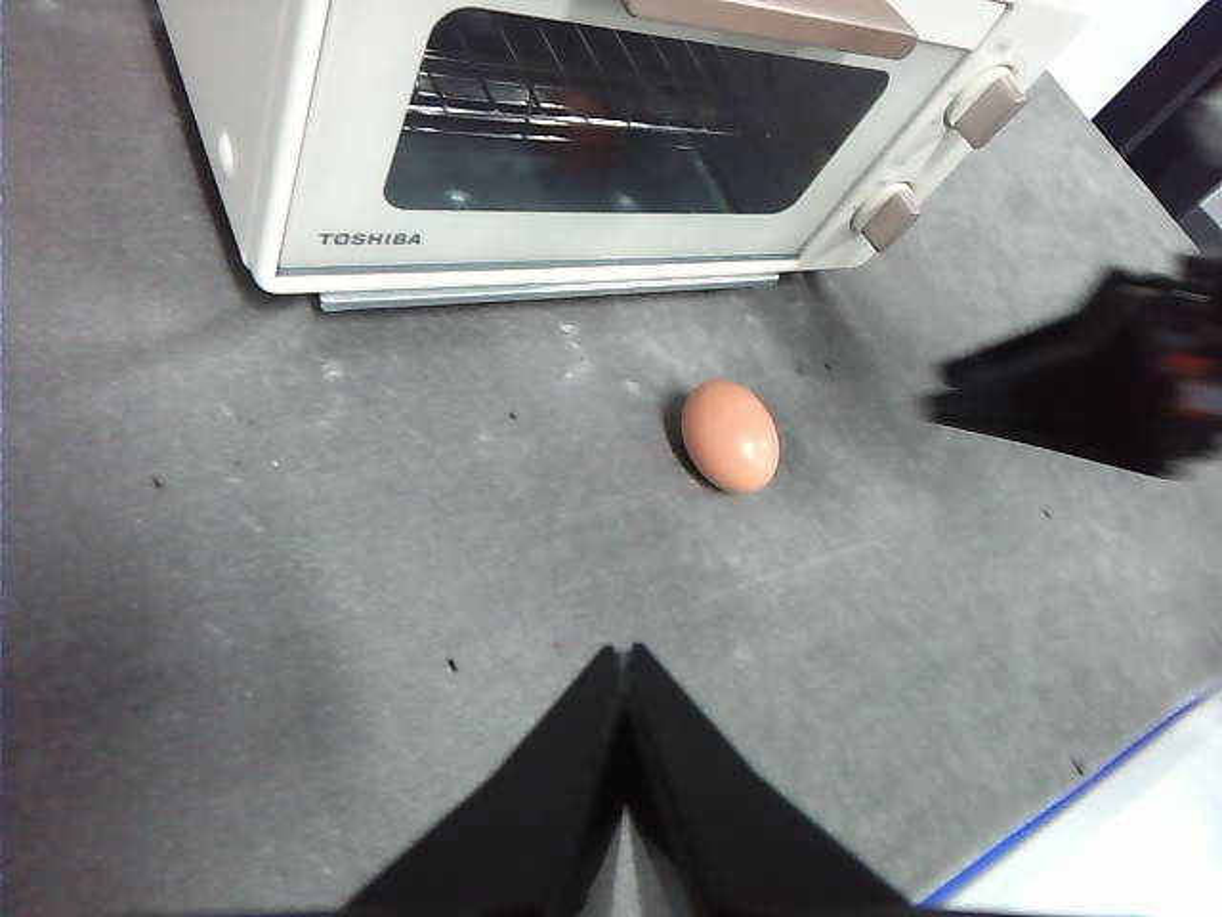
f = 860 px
**Question:** What depth would a depth sensor at the camera report for the egg at column 732, row 440? Answer in metres. Roughly is fine. Digits only.
**Answer:** 0.41

**Question:** How wide must the gripper open to fit around the egg at column 732, row 440? Answer in metres. Roughly is fine. Digits only.
**Answer:** 0.05

